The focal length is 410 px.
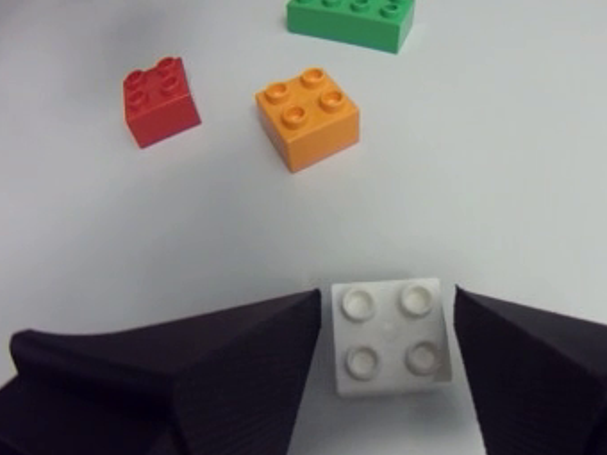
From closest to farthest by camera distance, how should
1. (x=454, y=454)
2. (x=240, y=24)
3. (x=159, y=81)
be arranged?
(x=454, y=454), (x=159, y=81), (x=240, y=24)

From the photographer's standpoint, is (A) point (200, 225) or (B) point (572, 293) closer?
(B) point (572, 293)

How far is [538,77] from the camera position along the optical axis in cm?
17.7

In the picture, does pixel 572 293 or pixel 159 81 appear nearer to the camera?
pixel 572 293

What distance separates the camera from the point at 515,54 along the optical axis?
0.188 metres

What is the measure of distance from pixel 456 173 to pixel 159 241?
0.394 ft

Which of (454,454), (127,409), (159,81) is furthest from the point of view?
(159,81)

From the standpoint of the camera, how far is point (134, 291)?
0.143 meters

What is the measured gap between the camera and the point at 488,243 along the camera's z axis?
137 millimetres

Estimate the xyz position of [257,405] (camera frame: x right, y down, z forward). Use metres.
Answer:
(-0.012, 0.042, 0.090)

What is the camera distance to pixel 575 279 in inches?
4.89

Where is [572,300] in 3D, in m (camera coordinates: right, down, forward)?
(0.094, 0.029, 0.121)

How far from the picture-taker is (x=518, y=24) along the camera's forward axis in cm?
20.2

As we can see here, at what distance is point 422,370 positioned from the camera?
0.100 metres

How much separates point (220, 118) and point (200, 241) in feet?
0.205

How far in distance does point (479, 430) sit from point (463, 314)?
38 mm

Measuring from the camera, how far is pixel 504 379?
8.0 cm

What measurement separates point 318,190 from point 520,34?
162 mm

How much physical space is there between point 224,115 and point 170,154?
3.1 cm

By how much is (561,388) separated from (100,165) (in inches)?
7.62

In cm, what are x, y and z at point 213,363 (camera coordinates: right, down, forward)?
(-1.7, 2.5, 7.1)

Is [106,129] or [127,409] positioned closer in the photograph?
[127,409]

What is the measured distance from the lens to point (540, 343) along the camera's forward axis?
66 millimetres
